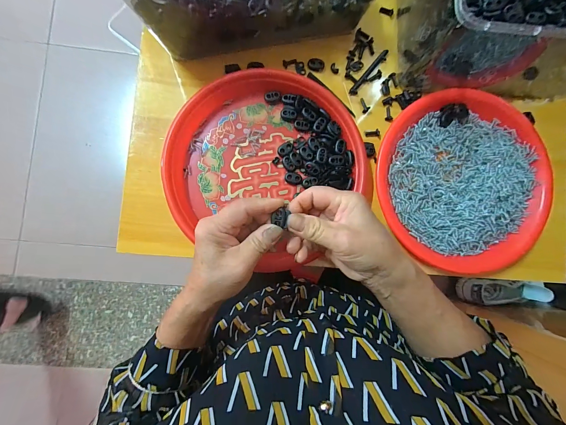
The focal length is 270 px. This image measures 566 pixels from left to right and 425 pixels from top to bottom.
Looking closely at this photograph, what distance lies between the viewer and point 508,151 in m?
0.350

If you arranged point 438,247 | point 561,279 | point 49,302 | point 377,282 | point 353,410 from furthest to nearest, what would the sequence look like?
point 49,302, point 561,279, point 438,247, point 377,282, point 353,410

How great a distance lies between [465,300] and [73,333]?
1.170 m

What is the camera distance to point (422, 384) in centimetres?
20.2

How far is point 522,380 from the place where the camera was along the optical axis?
0.270 metres

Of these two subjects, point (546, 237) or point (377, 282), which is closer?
point (377, 282)

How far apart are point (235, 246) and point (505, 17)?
41.8cm

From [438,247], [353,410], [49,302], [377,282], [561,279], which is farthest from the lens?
[49,302]

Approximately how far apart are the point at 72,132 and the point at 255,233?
0.963 meters

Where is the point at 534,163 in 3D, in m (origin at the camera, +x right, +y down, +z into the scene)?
(0.329, -0.064, 0.354)

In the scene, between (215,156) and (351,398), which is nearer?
(351,398)

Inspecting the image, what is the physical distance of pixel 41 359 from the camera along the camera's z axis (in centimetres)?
79.7

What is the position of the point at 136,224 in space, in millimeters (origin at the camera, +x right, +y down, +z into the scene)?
(-182, 15, 337)

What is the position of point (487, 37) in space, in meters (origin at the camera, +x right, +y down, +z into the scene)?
(0.248, -0.212, 0.328)

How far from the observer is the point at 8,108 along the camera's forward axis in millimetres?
1218

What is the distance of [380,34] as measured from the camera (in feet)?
1.198

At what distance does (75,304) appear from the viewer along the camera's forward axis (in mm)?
807

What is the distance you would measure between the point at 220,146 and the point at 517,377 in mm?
407

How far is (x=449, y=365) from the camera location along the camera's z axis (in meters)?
0.276

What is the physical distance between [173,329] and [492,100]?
0.463 m

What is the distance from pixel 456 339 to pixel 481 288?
0.650m

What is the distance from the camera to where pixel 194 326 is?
10.25 inches

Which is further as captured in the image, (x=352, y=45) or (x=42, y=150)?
(x=42, y=150)
